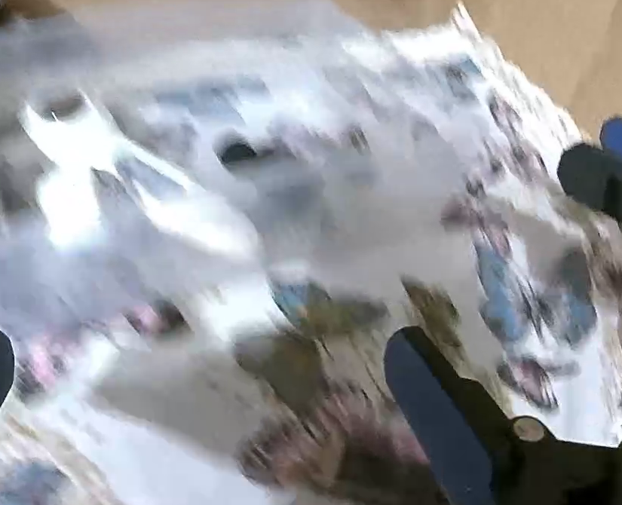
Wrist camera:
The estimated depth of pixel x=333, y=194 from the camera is 10.7 in.
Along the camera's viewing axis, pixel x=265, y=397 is 7.3 in out.
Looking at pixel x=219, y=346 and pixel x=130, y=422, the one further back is pixel x=219, y=346.
